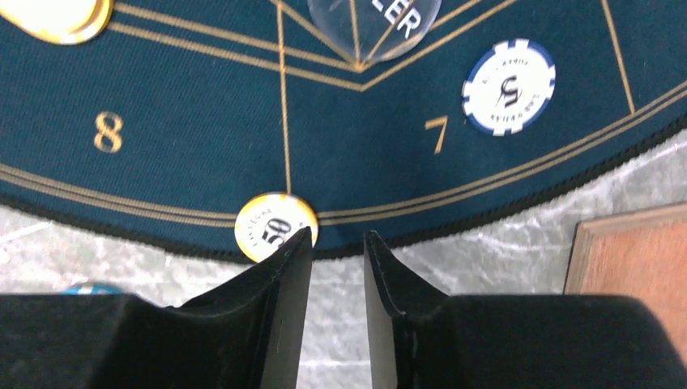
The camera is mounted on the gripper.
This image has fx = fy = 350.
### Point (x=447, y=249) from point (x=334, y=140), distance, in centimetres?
about 9 cm

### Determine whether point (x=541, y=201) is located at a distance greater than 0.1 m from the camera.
yes

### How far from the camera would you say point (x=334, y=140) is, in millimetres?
about 158 mm

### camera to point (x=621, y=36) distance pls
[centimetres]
about 14 cm

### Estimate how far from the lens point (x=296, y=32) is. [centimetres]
about 14 cm

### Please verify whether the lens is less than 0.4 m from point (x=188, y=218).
yes

